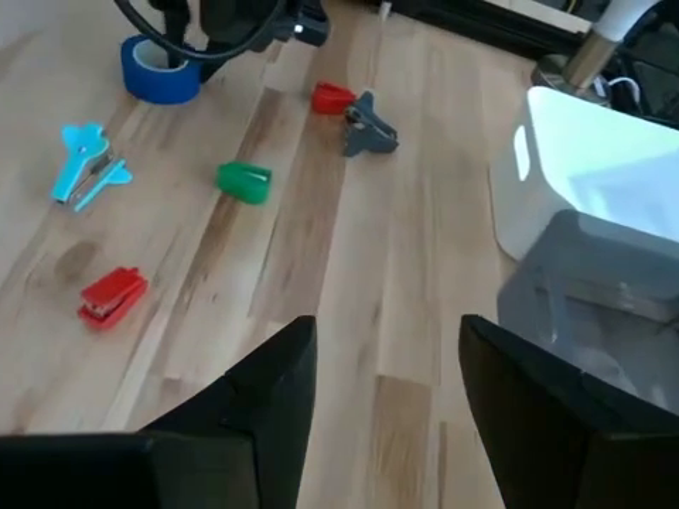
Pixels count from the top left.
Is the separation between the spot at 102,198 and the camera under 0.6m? Yes
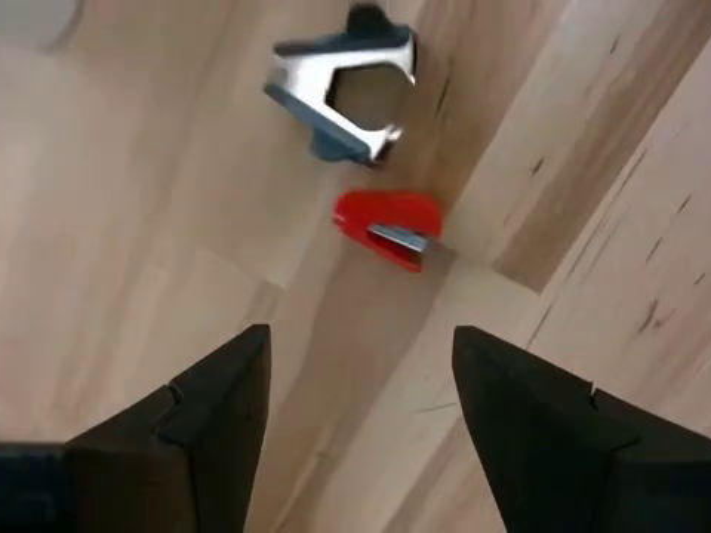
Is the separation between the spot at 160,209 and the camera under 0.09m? No
